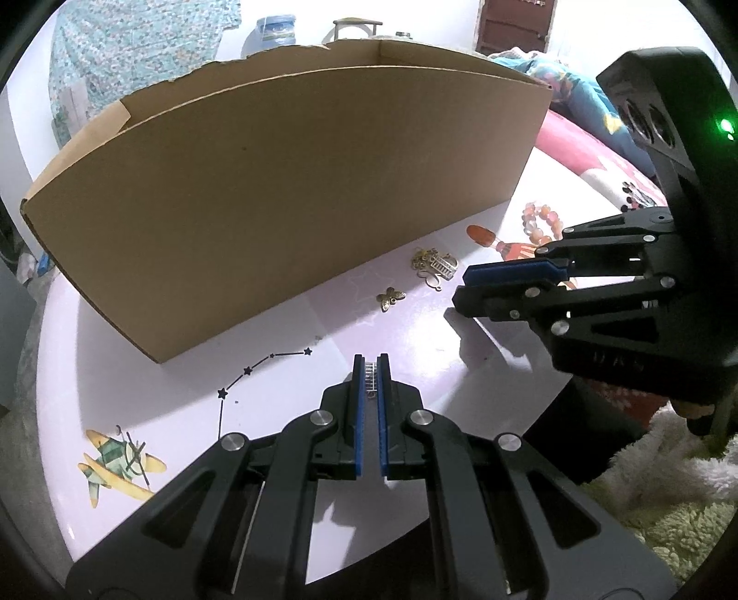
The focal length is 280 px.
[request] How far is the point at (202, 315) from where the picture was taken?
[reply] 0.116 m.
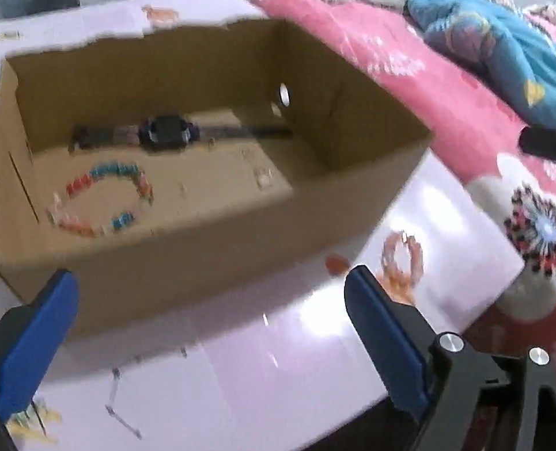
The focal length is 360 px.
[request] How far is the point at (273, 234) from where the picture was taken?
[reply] 0.216 m.
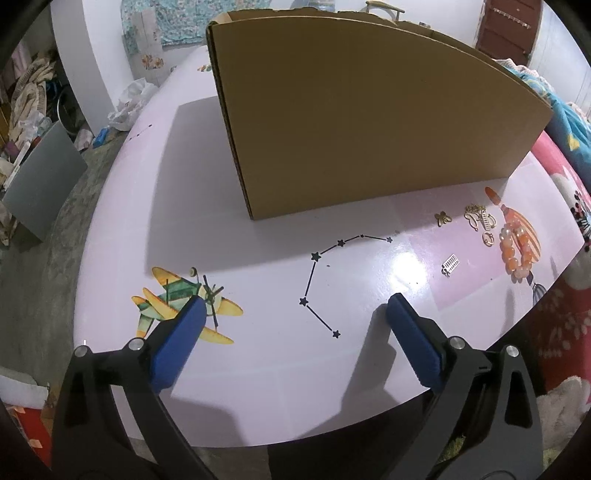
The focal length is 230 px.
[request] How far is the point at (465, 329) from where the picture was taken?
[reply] 0.104 m.
